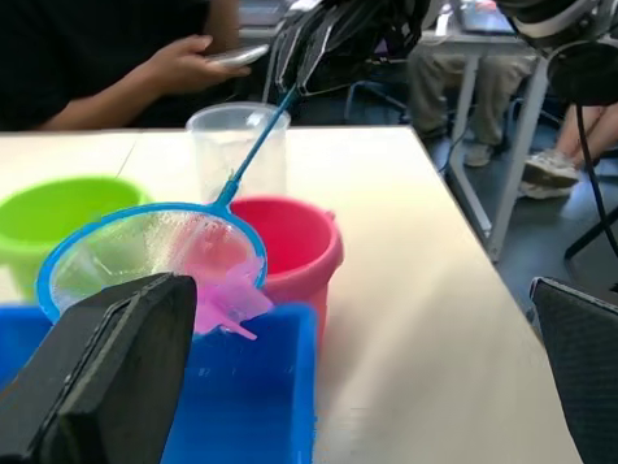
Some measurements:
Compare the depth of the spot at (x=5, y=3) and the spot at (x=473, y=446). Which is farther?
spot at (x=5, y=3)

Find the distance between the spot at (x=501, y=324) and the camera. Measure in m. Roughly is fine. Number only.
0.41

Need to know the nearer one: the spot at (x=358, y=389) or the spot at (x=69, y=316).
spot at (x=69, y=316)

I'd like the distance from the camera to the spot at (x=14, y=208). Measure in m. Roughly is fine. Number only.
0.40

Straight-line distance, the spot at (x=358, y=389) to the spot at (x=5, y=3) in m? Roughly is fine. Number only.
0.87

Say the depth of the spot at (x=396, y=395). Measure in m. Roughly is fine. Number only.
0.35

